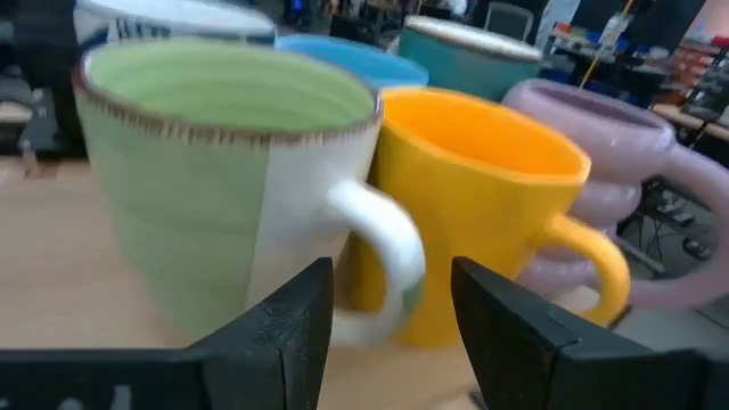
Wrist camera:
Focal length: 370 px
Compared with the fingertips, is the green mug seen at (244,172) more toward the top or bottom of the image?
Top
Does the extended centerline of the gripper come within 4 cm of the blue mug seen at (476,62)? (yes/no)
No
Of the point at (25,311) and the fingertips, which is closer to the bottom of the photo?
The point at (25,311)
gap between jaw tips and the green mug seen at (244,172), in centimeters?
5.1 cm
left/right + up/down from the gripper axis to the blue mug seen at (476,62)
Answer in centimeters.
Right: 5.5 cm, up: 5.9 cm
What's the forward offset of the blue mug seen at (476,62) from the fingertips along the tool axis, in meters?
0.132 m
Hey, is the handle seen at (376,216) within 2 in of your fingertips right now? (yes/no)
Yes
